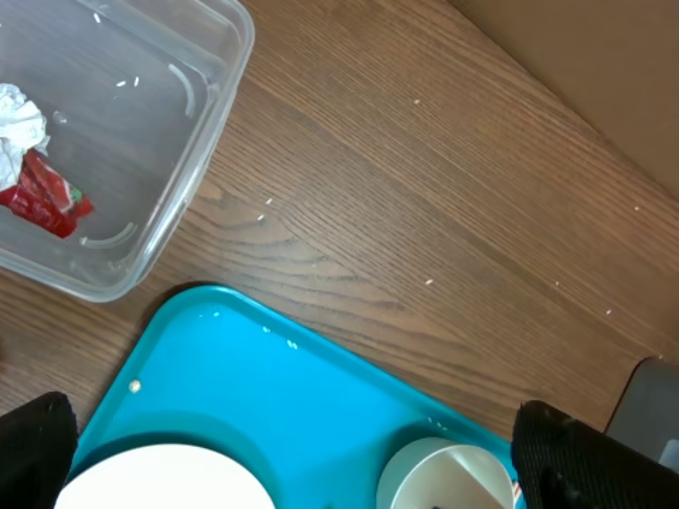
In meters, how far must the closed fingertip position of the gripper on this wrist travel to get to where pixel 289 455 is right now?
0.315

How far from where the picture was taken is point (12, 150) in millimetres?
261

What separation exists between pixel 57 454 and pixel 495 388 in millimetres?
431

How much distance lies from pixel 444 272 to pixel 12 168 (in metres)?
0.346

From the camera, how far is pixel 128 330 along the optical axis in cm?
33.1

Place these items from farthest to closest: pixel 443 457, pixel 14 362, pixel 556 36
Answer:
pixel 556 36
pixel 443 457
pixel 14 362

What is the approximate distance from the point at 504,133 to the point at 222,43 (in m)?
0.268

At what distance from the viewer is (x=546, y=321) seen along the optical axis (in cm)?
47.2

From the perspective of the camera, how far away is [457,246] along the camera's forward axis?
432mm

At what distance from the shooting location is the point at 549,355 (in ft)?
1.558

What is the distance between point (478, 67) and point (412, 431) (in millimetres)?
337

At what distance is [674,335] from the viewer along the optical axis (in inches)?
21.10

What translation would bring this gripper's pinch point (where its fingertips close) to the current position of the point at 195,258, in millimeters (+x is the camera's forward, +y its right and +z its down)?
(254, -102, -31)

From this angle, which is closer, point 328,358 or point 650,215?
point 328,358

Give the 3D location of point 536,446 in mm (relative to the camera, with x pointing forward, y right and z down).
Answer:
(90, 37, 36)

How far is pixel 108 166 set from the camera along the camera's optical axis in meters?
0.319

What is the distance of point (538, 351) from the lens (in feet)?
1.541

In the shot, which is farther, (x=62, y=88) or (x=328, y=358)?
(x=328, y=358)

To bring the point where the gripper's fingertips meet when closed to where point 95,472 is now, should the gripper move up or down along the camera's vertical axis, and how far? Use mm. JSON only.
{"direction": "down", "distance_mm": 121}

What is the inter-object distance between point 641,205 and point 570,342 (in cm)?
16.5

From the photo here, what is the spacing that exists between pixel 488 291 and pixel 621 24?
23.4 cm

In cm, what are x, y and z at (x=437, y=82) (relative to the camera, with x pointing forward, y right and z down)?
(41.9, 8.6, -15.3)

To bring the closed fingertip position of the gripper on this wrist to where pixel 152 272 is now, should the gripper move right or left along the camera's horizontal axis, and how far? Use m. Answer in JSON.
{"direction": "left", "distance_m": 0.132}

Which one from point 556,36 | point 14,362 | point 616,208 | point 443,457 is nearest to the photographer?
point 14,362

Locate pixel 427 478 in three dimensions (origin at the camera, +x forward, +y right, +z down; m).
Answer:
(0.365, 0.068, 0.175)

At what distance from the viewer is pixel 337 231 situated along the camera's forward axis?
1.280ft
